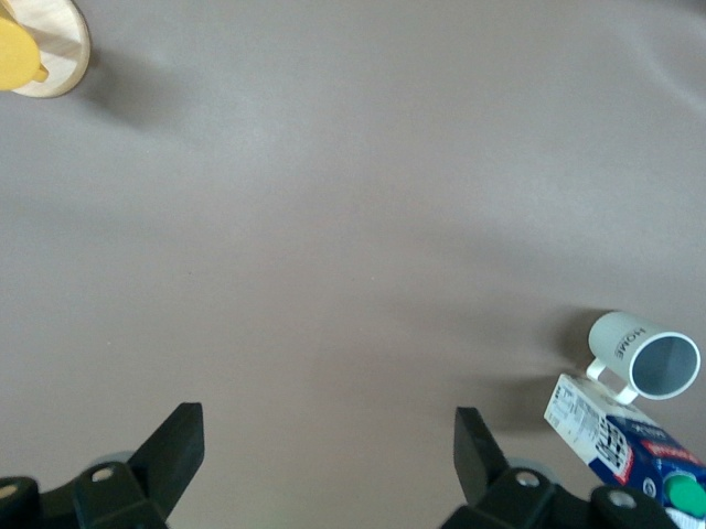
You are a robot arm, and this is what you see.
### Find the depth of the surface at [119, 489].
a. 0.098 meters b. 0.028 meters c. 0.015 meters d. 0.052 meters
a

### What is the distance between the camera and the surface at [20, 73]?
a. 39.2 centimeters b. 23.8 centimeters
a

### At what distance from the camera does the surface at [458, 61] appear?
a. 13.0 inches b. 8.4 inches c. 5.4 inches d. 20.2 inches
d

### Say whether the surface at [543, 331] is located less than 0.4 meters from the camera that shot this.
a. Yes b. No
b

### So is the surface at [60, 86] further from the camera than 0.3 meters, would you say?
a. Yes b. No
a

